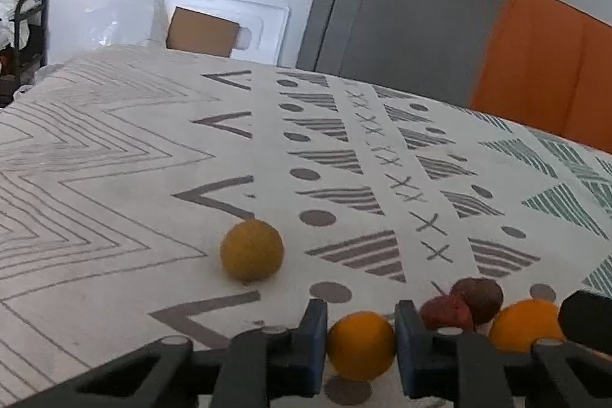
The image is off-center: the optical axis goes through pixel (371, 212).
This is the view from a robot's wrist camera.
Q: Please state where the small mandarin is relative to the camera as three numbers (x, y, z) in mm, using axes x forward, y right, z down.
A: 130, -1, 41
